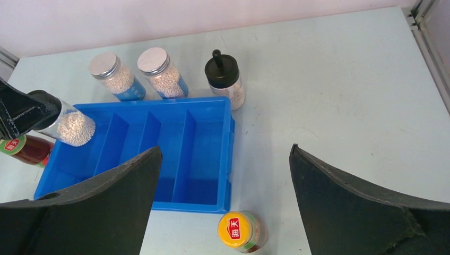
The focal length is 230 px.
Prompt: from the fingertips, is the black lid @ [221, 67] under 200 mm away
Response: no

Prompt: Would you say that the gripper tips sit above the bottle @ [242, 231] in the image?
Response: Yes.

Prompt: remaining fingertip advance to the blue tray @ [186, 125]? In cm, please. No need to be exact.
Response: Still 20 cm.

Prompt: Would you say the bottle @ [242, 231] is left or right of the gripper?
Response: Looks like right.

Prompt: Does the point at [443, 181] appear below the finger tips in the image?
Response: Yes.

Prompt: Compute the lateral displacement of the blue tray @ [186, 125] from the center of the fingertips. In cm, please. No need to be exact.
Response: Roughly 8 cm to the left for the blue tray @ [186, 125].

